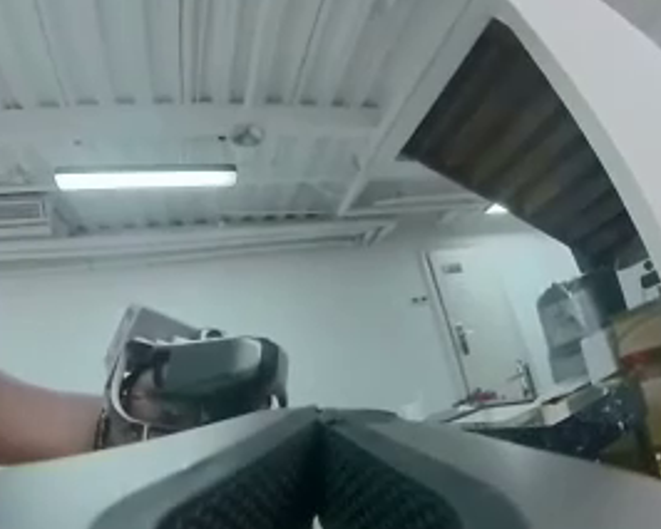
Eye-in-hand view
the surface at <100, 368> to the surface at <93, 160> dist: 1.8 m.
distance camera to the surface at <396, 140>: 2.5 m.
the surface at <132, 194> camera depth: 2.8 m.
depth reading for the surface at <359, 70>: 2.1 m.
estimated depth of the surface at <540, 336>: 4.2 m.
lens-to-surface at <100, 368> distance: 2.9 m.
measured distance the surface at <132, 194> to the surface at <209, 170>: 1.1 m.
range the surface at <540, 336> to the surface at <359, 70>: 3.8 m.
